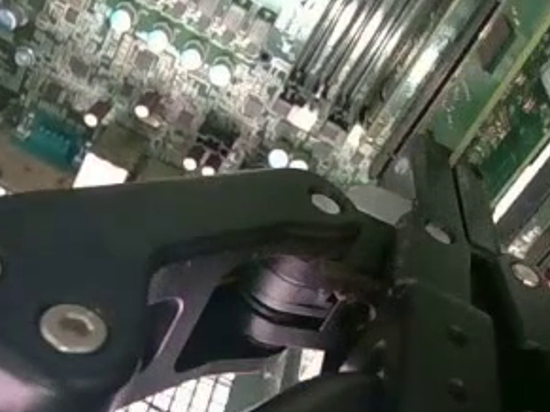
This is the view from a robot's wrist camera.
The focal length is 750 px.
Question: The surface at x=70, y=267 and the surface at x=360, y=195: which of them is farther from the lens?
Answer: surface at x=360, y=195

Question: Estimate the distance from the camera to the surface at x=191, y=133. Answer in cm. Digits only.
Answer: 32.1

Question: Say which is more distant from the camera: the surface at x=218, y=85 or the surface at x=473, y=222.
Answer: surface at x=218, y=85

